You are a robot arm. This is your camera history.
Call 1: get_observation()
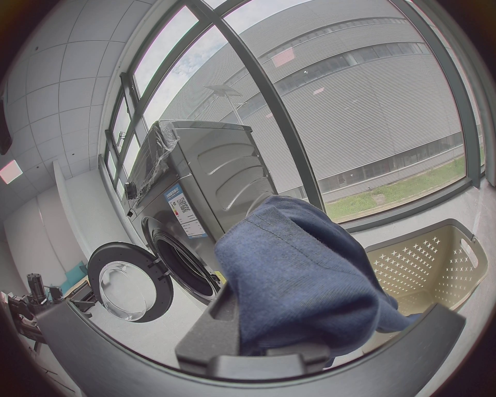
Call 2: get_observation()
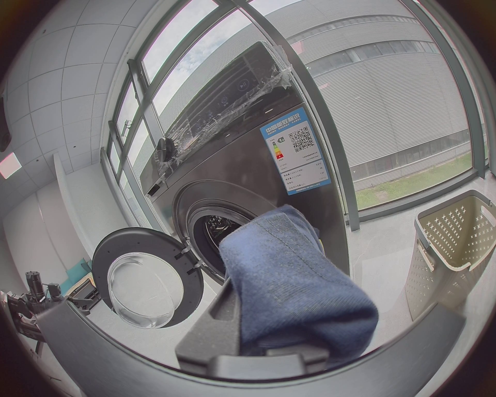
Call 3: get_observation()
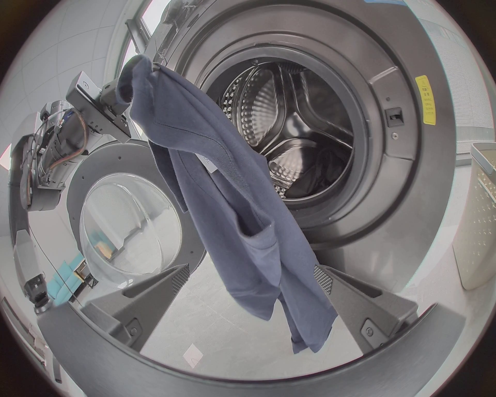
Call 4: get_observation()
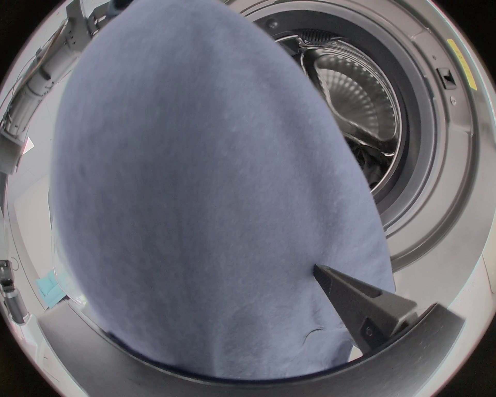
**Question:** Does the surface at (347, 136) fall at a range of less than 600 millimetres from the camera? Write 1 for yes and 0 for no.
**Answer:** 1

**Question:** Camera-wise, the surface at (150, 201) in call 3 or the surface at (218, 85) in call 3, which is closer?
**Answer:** the surface at (218, 85) in call 3

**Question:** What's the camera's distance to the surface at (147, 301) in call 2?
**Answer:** approximately 300 millimetres

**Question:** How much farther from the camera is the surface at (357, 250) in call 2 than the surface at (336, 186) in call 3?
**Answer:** 384 millimetres

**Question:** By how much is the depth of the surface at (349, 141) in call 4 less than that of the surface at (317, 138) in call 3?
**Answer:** 88 millimetres

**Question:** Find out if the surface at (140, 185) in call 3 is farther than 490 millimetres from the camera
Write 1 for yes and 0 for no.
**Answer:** 0

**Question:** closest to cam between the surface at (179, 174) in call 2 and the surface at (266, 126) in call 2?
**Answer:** the surface at (266, 126) in call 2

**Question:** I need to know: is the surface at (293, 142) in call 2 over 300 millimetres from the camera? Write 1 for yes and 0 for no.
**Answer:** 0

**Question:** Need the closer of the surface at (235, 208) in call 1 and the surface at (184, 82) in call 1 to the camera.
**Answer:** the surface at (235, 208) in call 1

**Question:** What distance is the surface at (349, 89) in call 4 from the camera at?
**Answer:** approximately 239 millimetres

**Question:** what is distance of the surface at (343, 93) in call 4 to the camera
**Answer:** approximately 252 millimetres

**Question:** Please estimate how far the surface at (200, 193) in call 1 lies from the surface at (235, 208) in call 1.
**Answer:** approximately 94 millimetres

